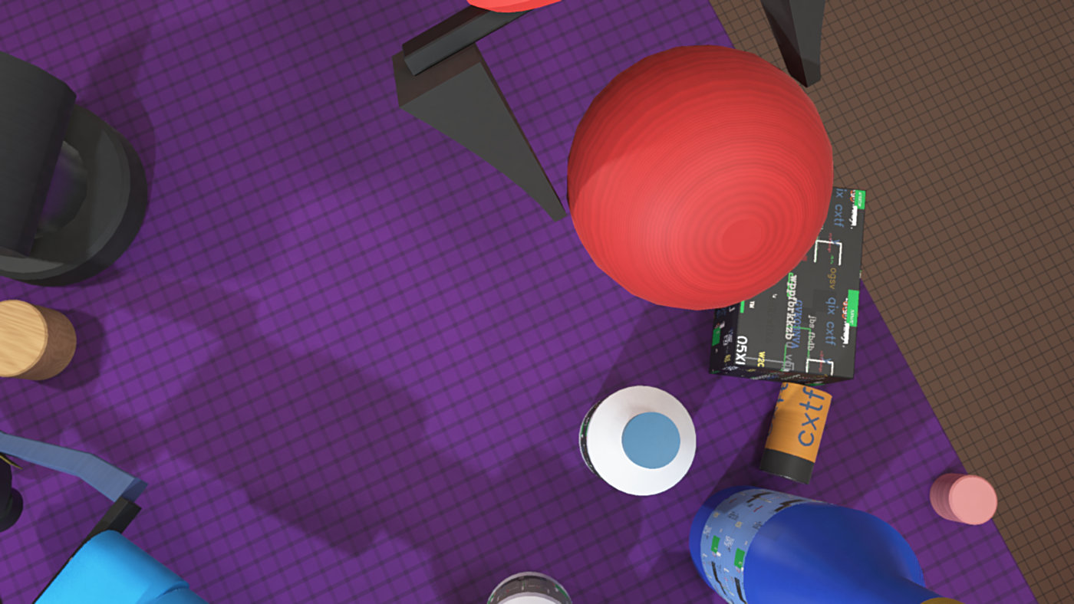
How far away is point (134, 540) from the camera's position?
57.9 cm

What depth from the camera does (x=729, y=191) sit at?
234 millimetres

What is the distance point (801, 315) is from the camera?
20.70 inches

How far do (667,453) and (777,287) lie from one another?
0.140 m

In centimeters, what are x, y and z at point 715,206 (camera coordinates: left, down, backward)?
(-4.9, -2.6, -23.6)

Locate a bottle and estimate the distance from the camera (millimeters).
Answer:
[638, 440], 455 millimeters

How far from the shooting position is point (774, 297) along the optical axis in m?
0.527

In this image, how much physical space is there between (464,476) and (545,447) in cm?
5.9

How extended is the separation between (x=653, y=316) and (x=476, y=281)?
0.417 feet

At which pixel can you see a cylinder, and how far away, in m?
(963, 498), 0.557 m

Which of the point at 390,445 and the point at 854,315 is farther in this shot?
the point at 390,445

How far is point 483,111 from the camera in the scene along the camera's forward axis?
0.233 meters

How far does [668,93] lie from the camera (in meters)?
0.239

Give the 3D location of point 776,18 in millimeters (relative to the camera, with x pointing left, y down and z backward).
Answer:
(-71, -84, -255)

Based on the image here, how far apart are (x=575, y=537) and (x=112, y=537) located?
283 mm

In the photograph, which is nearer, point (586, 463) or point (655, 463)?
point (655, 463)

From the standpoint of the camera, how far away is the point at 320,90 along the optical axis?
0.629m

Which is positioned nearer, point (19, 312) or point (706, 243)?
point (706, 243)

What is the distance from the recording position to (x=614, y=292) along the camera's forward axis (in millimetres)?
607
